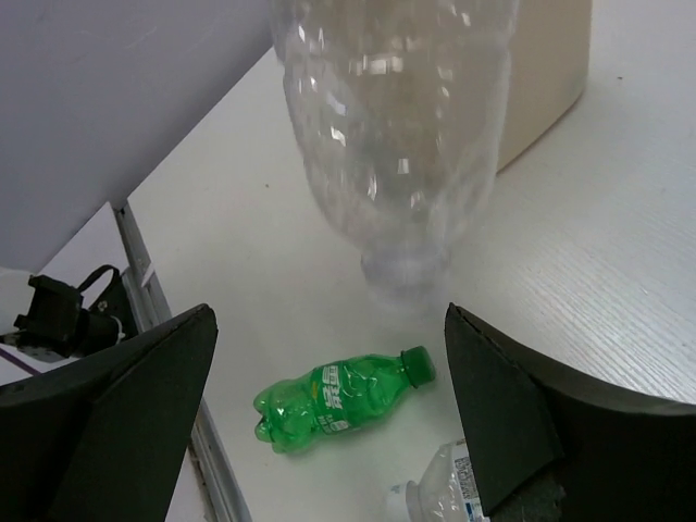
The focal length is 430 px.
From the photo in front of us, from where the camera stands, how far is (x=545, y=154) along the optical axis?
15.67 inches

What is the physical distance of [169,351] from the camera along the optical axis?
0.11 m

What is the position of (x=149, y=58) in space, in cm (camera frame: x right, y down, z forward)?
(-31.1, -32.8, 66.0)

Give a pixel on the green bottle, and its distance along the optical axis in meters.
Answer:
(338, 397), 0.337 meters

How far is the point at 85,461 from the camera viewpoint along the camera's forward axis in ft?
0.25

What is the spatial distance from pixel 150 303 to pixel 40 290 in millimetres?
146

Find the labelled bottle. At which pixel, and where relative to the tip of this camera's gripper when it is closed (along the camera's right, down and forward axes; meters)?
[440,495], offset (0.066, 0.131, 0.125)

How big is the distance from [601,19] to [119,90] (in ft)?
2.18

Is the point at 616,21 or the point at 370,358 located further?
the point at 616,21

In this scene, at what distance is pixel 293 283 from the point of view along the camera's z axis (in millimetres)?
483

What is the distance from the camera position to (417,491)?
0.29 metres

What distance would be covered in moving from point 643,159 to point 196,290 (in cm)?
50.8

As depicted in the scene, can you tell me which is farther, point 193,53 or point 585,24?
point 193,53

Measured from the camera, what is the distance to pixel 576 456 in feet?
0.21

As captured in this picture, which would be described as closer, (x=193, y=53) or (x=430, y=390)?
(x=430, y=390)

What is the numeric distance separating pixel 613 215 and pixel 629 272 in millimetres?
51

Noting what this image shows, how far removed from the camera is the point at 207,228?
0.60 m

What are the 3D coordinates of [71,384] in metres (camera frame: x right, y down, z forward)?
(-0.051, 0.022, 0.078)

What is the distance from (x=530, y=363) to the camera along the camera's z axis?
9.3 cm
